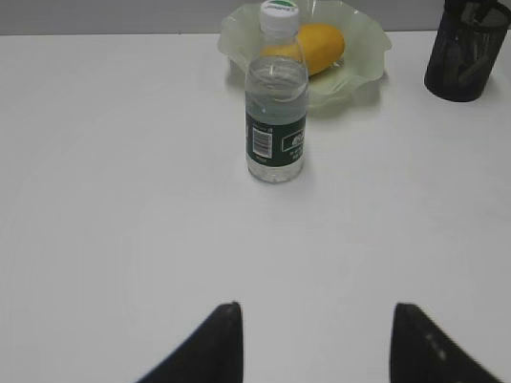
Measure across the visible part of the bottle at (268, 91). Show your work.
Physical span: about 5.2 cm
Edge pixels: (245, 91), (307, 91)
Span in the image = 307 - 245 = 62 px
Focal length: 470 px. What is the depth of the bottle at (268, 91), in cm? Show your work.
Distance from the camera = focal length * physical span / span in the image = 470 * 5.2 / 62 = 39.4 cm
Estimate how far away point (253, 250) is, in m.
0.41
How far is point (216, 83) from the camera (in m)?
0.58
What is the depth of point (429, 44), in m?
0.69
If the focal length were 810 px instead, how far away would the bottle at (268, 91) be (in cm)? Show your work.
Distance from the camera = focal length * physical span / span in the image = 810 * 5.2 / 62 = 67.9 cm
